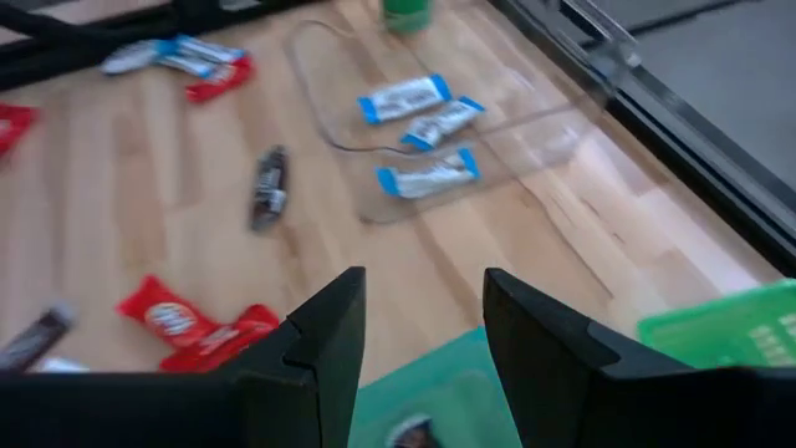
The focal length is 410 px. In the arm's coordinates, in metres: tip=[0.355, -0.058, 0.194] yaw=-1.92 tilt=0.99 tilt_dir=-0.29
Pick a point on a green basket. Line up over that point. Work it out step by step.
Green basket: pixel (734, 331)
Going straight down, the gripper lands at: (439, 422)
Error right in the image ~ 0.205 m
Error up in the image ~ 0.050 m
Image right, in the arm's axes = (cos(yaw), sin(yaw)) = (cos(-1.92), sin(-1.92)) = (-0.342, -0.940)
Image up, in the arm's axes = (-sin(yaw), cos(yaw)) = (0.940, -0.342)
Move = error right * image right + error up * image up = 0.205 * (-0.342, -0.940) + 0.050 * (0.940, -0.342) = (-0.023, -0.210) m
New position = tip + move = (0.355, -0.058) + (-0.023, -0.210) = (0.332, -0.268) m
Length of the move = sqrt((-0.023)**2 + (-0.210)**2) = 0.211 m
Lined up before moving (within 0.02 m)? 0.211 >= 0.02, so no
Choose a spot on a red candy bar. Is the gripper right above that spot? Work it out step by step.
Red candy bar: pixel (156, 306)
Going straight down, the gripper lands at: (439, 422)
Error right in the image ~ -0.211 m
Error up in the image ~ 0.079 m
Image right, in the arm's axes = (cos(yaw), sin(yaw)) = (cos(-1.92), sin(-1.92)) = (-0.342, -0.940)
Image up, in the arm's axes = (-sin(yaw), cos(yaw)) = (0.940, -0.342)
Move = error right * image right + error up * image up = -0.211 * (-0.342, -0.940) + 0.079 * (0.940, -0.342) = (0.146, 0.171) m
New position = tip + move = (0.355, -0.058) + (0.146, 0.171) = (0.501, 0.113) m
Length of the move = sqrt(0.146**2 + 0.171**2) = 0.225 m
Lined up (within 0.02 m)? 0.225 >= 0.02, so no
